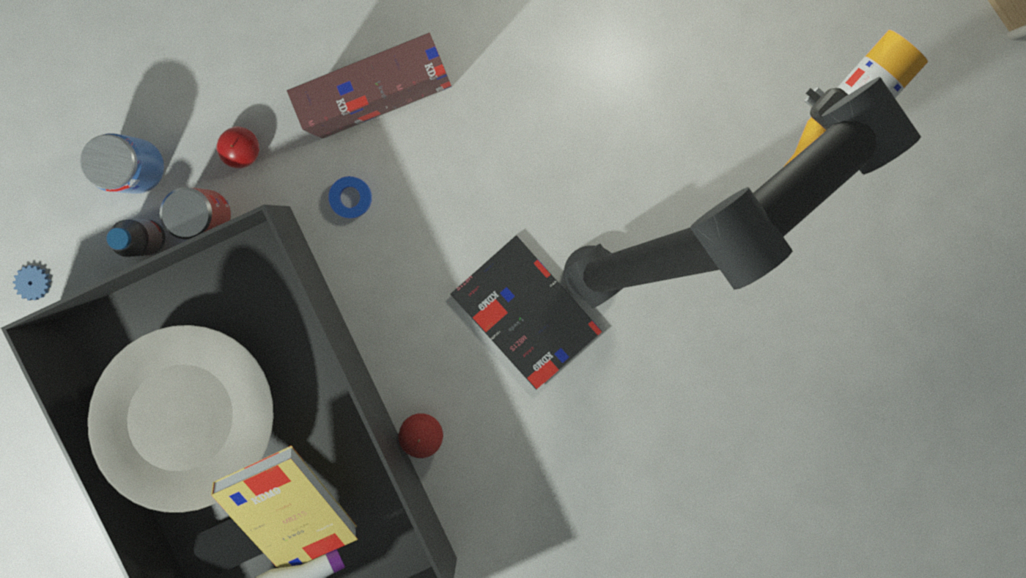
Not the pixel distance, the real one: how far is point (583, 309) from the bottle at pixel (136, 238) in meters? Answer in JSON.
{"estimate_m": 0.66}
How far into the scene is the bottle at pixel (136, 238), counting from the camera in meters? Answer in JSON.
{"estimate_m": 1.50}
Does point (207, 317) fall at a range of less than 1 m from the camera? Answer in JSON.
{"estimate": false}
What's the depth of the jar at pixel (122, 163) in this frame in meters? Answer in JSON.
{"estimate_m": 1.47}
